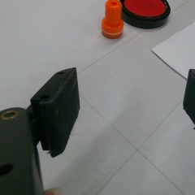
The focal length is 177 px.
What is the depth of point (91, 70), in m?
0.18
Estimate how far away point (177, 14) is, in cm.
24.6
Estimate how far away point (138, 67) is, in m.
0.18
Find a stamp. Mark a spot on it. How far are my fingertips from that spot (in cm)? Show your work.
Where the fingertips would meet: at (128, 89), depth ≈ 10.8 cm
Stamp: at (112, 19), depth ≈ 19.1 cm
Forward = object depth − fingertip depth = 19.1 − 10.8 = 8.3 cm
Right of the fingertips ≈ -1.3 cm
Down from the fingertips ≈ -8.0 cm
Straight-line distance = √(forward² + right² + down²) = √(8.3² + (-1.3)² + (-8.0)²) = 11.6 cm
